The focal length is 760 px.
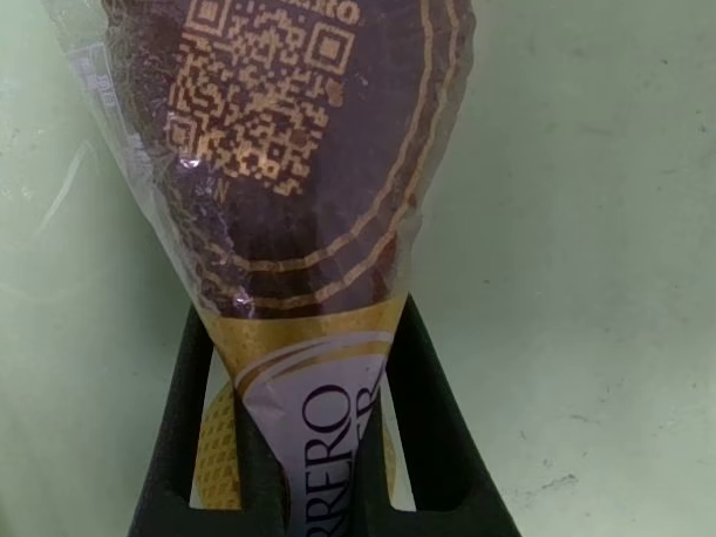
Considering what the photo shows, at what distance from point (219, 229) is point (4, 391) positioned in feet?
0.243

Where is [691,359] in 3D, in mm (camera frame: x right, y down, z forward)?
(55, 16, 139)

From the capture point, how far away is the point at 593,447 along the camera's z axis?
0.144 metres

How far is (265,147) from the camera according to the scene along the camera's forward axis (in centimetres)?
7.6

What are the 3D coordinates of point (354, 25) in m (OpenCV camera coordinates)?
(-0.001, -0.024, 0.077)

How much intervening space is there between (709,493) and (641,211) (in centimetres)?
6.0

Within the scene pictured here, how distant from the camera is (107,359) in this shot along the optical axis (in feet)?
0.416

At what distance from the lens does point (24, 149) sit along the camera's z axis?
11.1cm

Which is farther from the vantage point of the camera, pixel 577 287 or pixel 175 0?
pixel 577 287

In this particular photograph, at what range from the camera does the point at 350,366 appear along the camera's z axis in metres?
0.082

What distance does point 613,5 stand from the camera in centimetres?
11.4

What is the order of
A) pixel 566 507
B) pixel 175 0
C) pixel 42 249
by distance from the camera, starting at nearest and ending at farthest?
pixel 175 0, pixel 42 249, pixel 566 507

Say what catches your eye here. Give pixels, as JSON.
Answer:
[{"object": "clear wrapper", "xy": [288, 135]}]

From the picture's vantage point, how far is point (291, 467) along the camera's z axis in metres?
0.085

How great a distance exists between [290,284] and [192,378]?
0.024 meters

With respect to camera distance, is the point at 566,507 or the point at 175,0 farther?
the point at 566,507

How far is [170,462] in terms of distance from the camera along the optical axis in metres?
0.083

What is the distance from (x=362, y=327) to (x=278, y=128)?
23 millimetres
